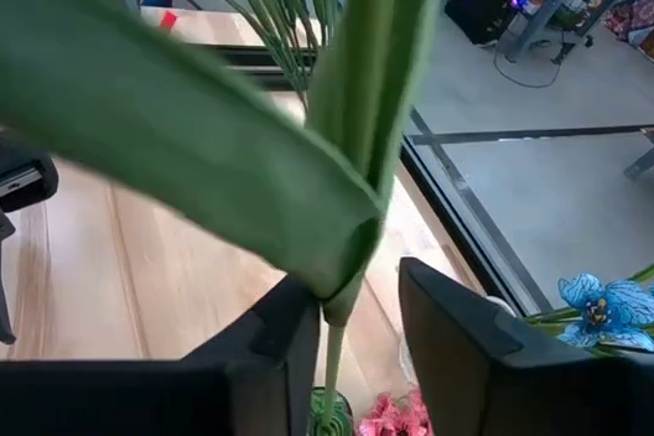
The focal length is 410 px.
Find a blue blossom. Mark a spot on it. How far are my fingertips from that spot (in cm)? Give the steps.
Where the fingertips would meet: pixel (370, 277), depth: about 10.9 cm
Blue blossom: pixel (618, 307), depth: about 13.8 cm
Ahead = object depth - fingertip depth = 13.8 - 10.9 = 2.9 cm
Right of the fingertips: about 8.9 cm
Down from the fingertips: about 1.6 cm
Total distance = sqrt(ahead^2 + right^2 + down^2) = sqrt(2.9^2 + 8.9^2 + 1.6^2) = 9.5 cm
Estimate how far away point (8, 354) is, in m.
0.280
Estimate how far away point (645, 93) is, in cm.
336.1
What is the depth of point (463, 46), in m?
2.795
